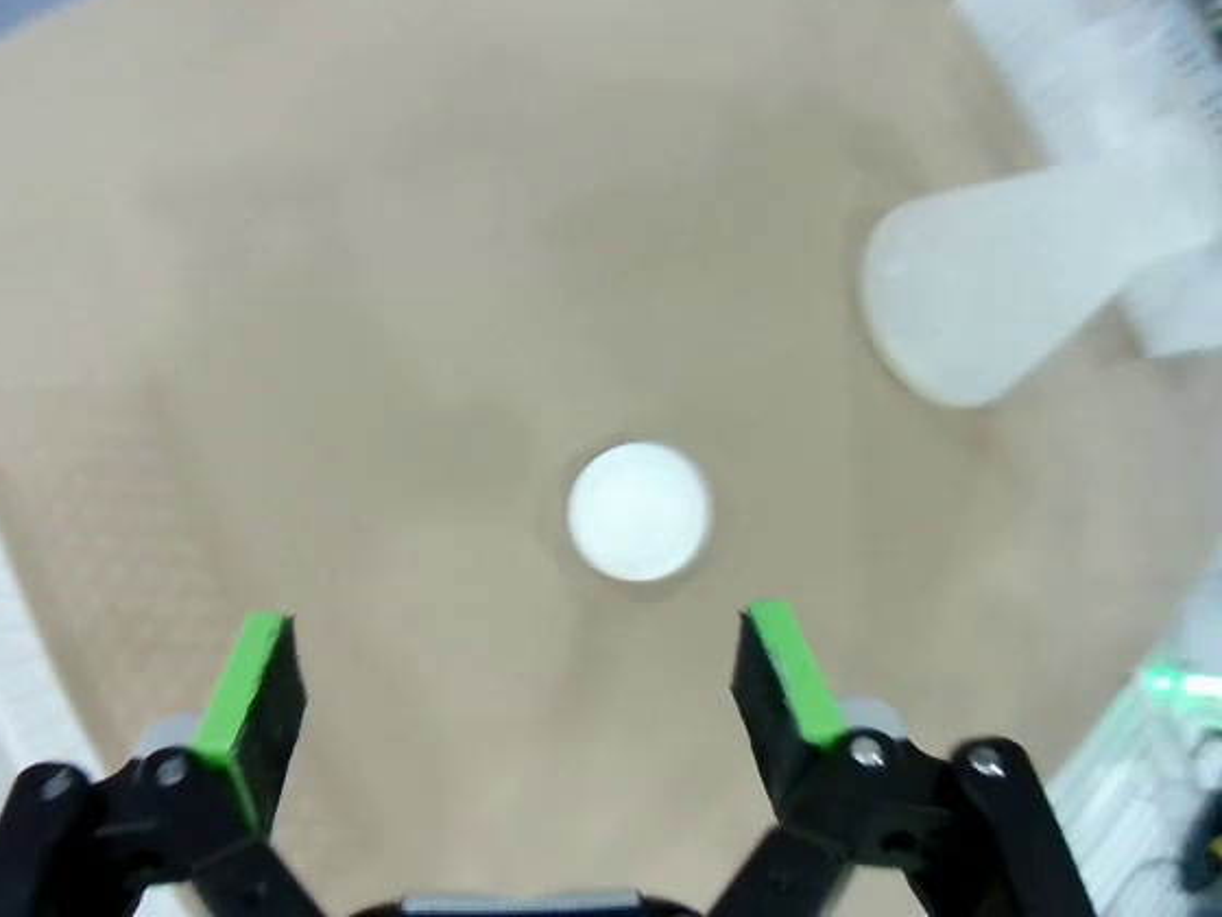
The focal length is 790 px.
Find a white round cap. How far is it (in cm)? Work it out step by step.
Pixel: (638, 503)
Edge pixels: (639, 444), (639, 579)
Span in the image = 579 - 444 = 135 px
True span ≈ 5.3 cm
Depth = focal length · true span / span in the image = 790 · 5.3 / 135 = 31.0 cm
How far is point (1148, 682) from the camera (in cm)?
51.1
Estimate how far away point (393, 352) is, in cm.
30.2
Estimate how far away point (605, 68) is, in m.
0.348
